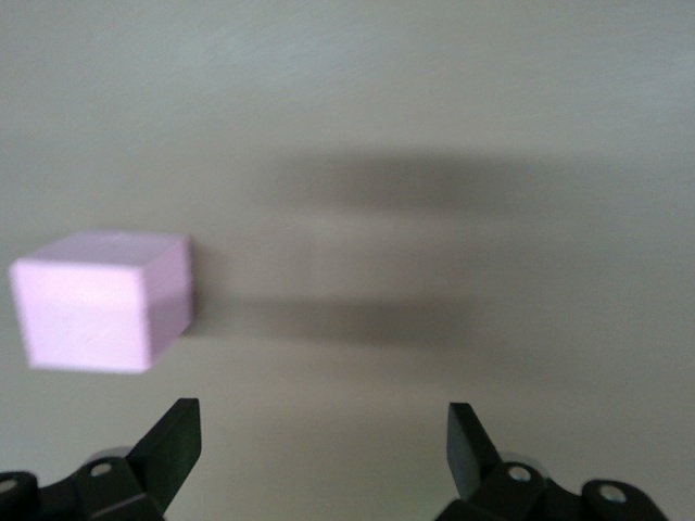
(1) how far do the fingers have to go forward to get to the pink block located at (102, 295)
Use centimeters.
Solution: 4.9 centimeters
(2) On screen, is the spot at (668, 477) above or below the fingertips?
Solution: Below
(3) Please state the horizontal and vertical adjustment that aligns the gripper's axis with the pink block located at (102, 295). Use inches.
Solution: Left: 4.5 inches, up: 1.7 inches
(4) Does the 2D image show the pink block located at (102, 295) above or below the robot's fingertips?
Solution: Above
